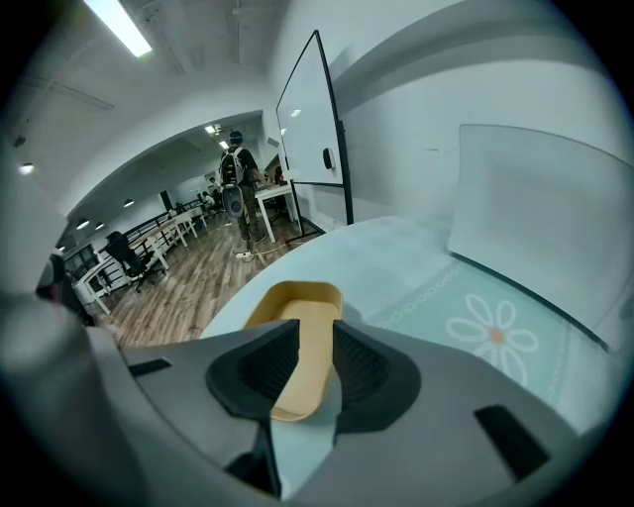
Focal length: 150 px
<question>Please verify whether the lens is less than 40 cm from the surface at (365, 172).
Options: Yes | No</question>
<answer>No</answer>
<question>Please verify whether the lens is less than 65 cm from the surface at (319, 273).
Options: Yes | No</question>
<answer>Yes</answer>
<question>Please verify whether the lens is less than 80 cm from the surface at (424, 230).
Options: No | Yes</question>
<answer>Yes</answer>
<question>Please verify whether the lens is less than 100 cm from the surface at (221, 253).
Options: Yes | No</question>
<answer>No</answer>
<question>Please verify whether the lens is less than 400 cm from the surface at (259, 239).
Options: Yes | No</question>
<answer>Yes</answer>
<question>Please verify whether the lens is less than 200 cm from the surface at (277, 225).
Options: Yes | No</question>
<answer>No</answer>
